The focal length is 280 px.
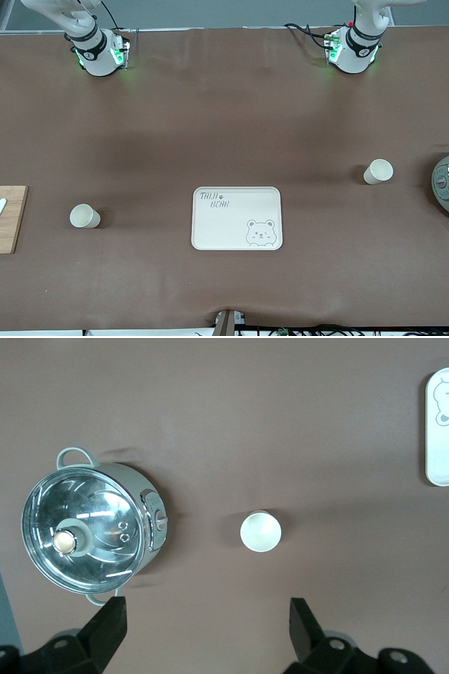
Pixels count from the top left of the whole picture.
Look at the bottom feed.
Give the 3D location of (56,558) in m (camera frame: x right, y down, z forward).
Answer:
(-0.324, 0.102, 0.535)

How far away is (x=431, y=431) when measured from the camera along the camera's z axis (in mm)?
540

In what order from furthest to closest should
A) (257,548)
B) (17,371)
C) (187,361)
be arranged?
1. (17,371)
2. (187,361)
3. (257,548)

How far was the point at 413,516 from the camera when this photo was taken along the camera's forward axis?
22.63 inches

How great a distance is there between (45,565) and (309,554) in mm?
536

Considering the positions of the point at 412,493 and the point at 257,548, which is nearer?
the point at 257,548

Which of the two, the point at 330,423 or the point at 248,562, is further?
the point at 248,562

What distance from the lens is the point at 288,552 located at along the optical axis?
2.019 ft

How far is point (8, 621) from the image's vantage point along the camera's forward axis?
2.369 feet

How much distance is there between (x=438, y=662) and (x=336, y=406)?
61.8 cm

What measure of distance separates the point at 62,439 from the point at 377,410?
673 mm

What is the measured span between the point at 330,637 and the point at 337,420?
53.2 cm

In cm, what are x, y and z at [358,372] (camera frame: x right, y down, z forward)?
(26.2, -26.0, 53.9)

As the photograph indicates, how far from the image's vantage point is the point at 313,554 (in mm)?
610

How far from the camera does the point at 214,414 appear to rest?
579mm

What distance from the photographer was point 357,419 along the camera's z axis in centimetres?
55.3

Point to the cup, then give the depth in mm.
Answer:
[261, 532], 532 mm

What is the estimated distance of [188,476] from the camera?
60.8cm
